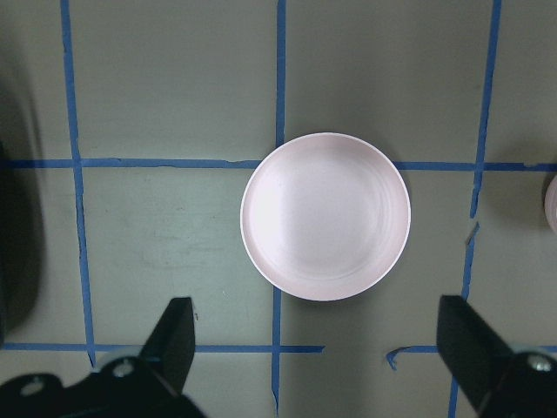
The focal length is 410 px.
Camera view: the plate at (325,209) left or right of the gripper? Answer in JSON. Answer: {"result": "right"}
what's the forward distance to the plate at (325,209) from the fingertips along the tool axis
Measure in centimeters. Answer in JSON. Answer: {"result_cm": 33.2}
